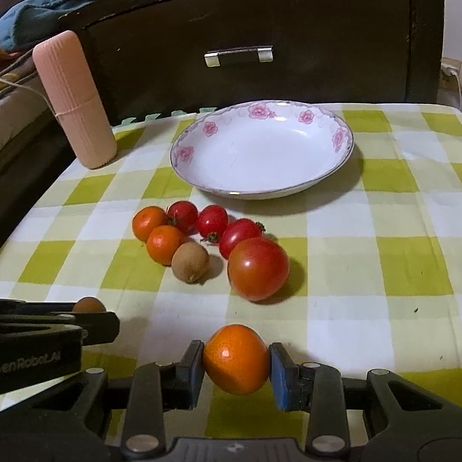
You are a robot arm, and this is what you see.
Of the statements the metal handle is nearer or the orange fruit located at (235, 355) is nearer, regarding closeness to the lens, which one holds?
the orange fruit is nearer
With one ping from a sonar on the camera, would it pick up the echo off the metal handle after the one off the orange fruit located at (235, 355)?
yes
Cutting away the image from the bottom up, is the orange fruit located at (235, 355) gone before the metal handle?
yes
